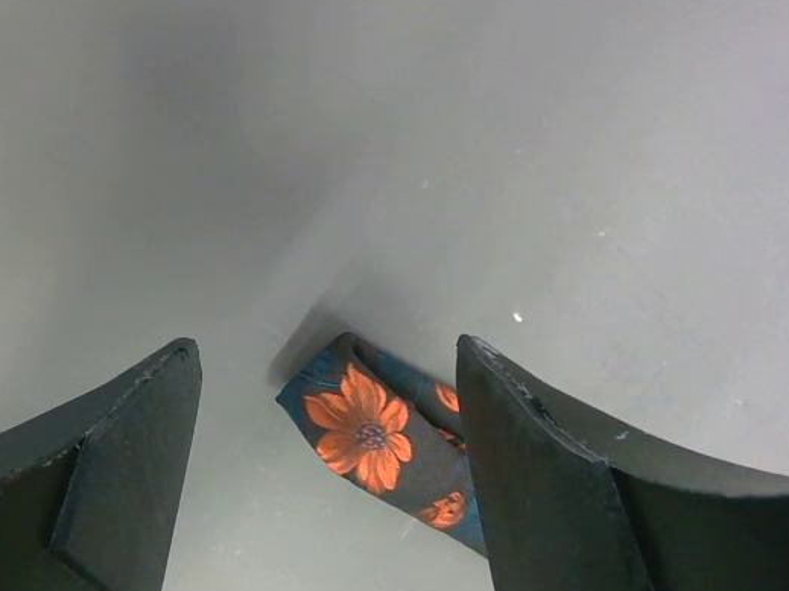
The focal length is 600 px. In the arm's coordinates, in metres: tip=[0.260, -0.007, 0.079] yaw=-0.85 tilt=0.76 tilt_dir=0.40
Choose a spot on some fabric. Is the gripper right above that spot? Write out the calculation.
Fabric: at (382, 424)
Going straight down, the gripper lands at: (273, 301)
Offset right in the picture: about 0.032 m
Offset up in the picture: about -0.040 m
Picture right, in the arm's axes = (cos(yaw), sin(yaw)) = (cos(-0.85), sin(-0.85)) = (0.660, -0.751)
Picture up, in the arm's axes = (-sin(yaw), cos(yaw)) = (0.751, 0.660)
Move = offset right * picture right + offset up * picture up = 0.032 * (0.660, -0.751) + (-0.040) * (0.751, 0.660) = (-0.009, -0.050) m
Goal = tip + move = (0.260, -0.007) + (-0.009, -0.050) = (0.251, -0.057) m
Distance to move = sqrt((-0.009)^2 + (-0.050)^2) = 0.051 m
Lined up (within 0.02 m)? 0.051 >= 0.02, so no
